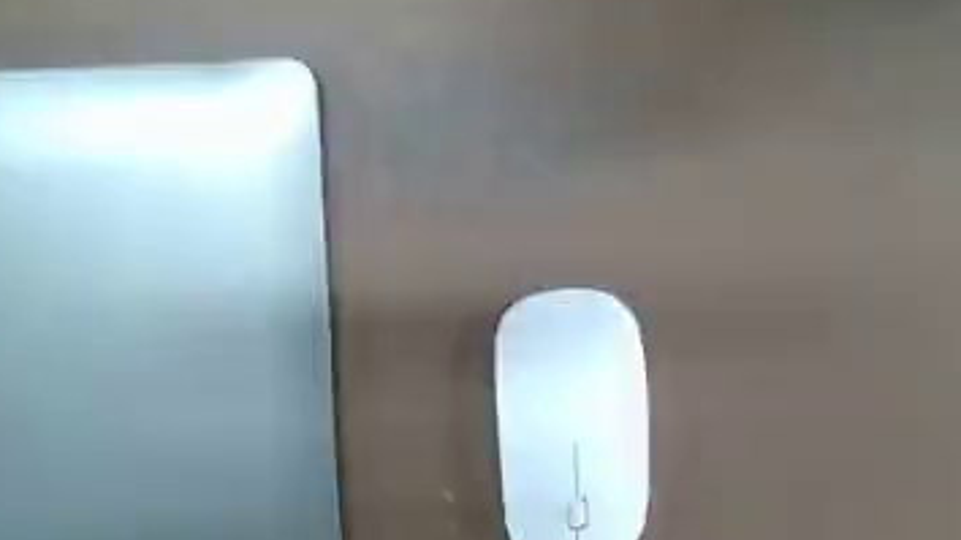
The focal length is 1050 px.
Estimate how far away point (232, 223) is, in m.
0.40
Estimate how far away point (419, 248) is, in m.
0.41
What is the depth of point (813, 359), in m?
0.42
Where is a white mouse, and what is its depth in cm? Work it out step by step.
Pixel: (568, 345)
Opposite edges: (497, 431), (646, 422)
Size in the image = √((646 - 497)² + (431 - 422)²) = 149 px
Physical size ≈ 5.8 cm
Distance from the camera = focal length · physical size / size in the image = 1050 · 5.8 / 149 = 40.9 cm
